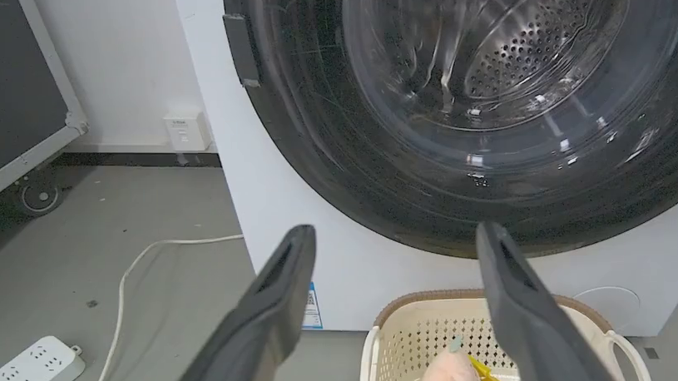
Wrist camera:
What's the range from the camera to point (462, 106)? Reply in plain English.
Point (462, 106) lies at roughly 17.6in from the camera.

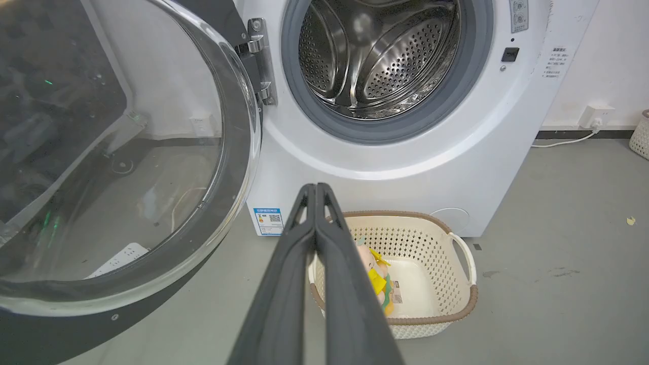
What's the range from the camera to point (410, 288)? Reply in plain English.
Point (410, 288) lies at roughly 22.8in from the camera.

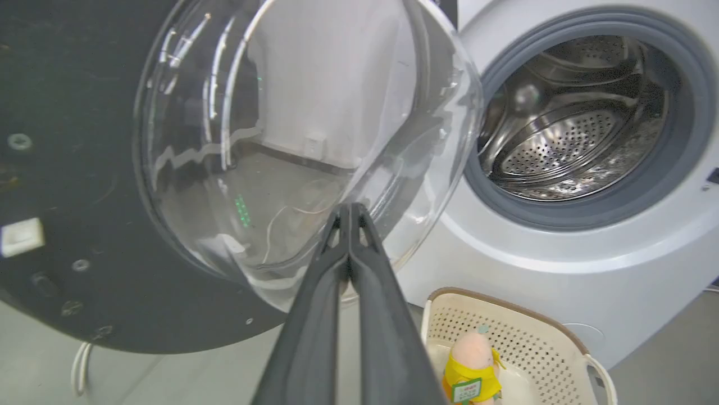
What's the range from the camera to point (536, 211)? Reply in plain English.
Point (536, 211) lies at roughly 19.3in from the camera.

